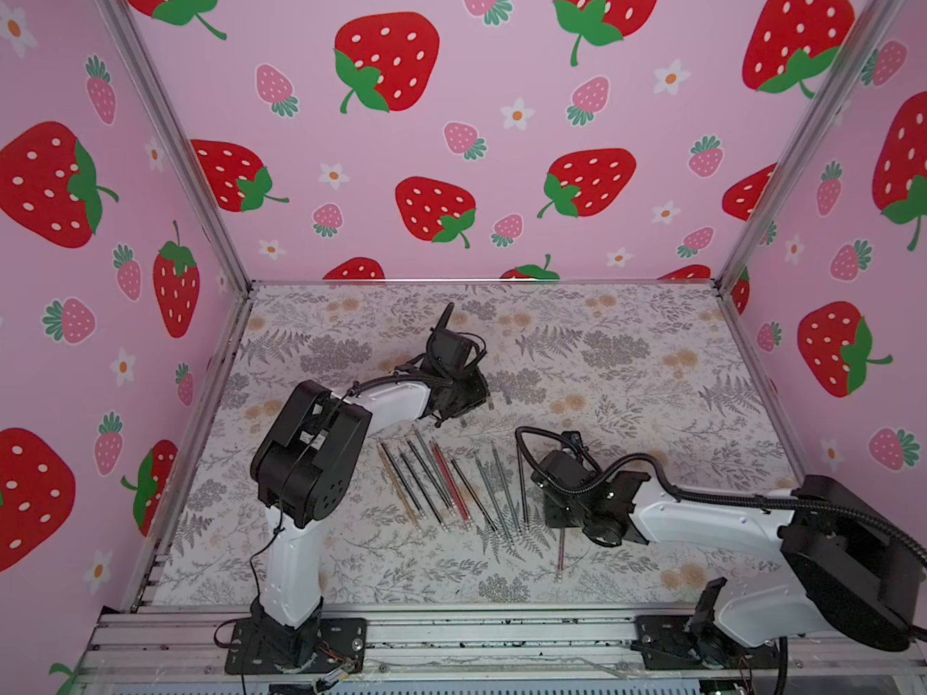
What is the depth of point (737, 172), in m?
1.06
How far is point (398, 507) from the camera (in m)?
0.90
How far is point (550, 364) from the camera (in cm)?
109.6
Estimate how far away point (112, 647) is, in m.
0.77
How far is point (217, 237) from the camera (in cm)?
113.0
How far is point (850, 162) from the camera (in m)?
0.91
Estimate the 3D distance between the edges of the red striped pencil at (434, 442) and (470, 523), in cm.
16.3
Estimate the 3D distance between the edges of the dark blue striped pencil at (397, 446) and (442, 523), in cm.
16.5
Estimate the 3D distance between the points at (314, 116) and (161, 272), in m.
0.41
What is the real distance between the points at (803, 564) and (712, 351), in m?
0.75
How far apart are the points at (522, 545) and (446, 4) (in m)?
0.90
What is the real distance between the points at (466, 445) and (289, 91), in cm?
72.7
